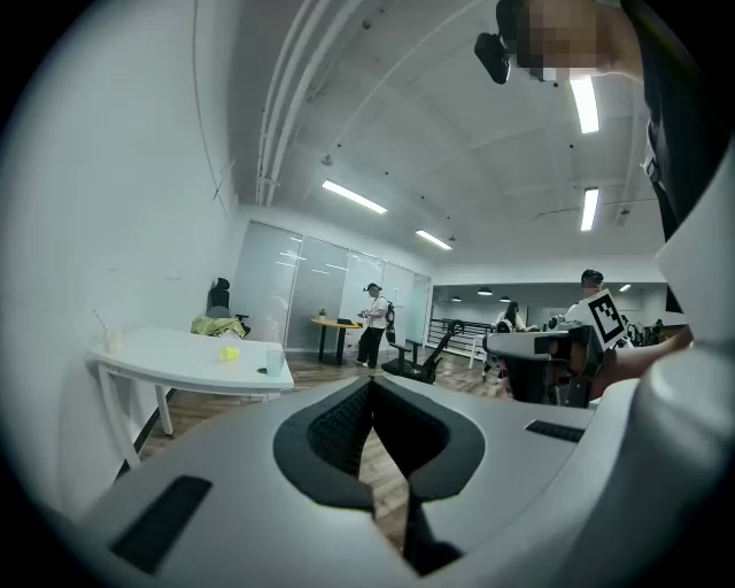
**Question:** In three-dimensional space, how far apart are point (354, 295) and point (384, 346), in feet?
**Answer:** 4.8 ft

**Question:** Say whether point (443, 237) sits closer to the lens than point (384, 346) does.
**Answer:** no

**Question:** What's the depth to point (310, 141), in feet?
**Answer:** 7.0 ft

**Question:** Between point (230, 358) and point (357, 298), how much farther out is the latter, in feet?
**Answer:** 10.5 ft

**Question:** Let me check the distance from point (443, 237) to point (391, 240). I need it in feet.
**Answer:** 5.6 ft

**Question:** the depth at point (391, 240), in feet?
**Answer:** 14.3 ft

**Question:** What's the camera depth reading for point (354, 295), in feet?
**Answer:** 12.3 ft

